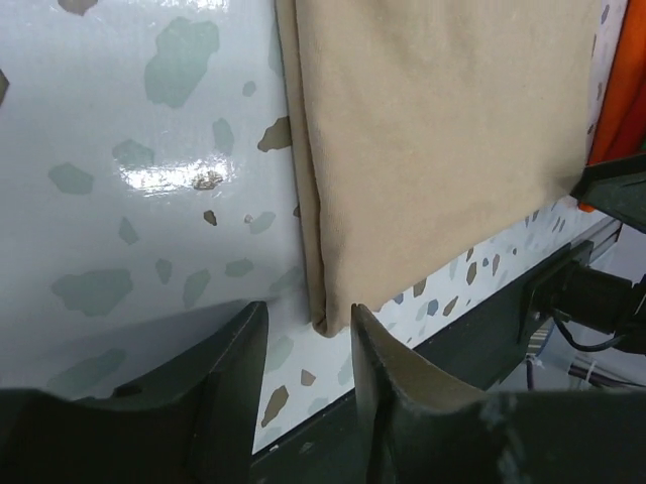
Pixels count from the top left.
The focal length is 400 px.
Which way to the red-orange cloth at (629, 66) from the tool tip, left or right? right
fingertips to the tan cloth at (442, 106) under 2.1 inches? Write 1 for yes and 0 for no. 0
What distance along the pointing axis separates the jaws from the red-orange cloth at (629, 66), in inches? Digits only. 11.0
